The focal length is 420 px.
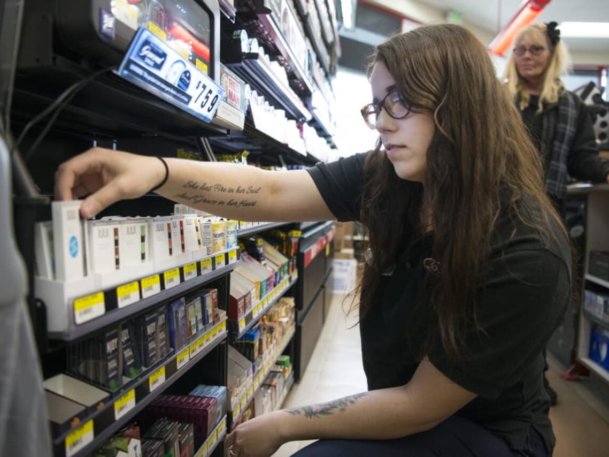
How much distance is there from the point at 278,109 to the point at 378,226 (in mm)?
1386

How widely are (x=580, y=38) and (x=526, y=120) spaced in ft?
22.3

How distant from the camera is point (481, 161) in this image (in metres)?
1.06

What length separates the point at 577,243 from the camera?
127 inches

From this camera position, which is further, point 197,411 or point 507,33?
point 507,33

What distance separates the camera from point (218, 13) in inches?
47.1

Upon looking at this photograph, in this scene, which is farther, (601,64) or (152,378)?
(601,64)

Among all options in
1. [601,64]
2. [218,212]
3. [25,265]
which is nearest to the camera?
[25,265]

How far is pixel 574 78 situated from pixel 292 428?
990 centimetres

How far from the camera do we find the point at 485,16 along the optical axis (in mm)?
6891

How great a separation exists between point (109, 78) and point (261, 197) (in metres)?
0.55

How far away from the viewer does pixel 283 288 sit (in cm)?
247

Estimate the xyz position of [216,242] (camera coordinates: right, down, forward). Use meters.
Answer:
(-0.27, 0.04, 1.30)

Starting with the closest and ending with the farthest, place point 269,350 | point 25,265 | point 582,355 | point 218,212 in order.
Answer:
point 25,265, point 218,212, point 269,350, point 582,355

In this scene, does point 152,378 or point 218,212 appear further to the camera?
point 218,212

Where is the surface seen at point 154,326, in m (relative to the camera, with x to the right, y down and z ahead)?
(-0.37, 0.24, 1.04)

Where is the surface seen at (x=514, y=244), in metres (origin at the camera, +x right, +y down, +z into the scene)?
(0.50, 0.04, 1.02)

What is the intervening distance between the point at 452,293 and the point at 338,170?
0.59 m

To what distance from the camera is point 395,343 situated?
120 cm

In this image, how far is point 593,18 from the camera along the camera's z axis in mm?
6461

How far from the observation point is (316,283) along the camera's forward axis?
3.63m

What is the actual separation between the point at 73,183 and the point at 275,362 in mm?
2056

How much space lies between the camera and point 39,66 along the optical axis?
2.21ft
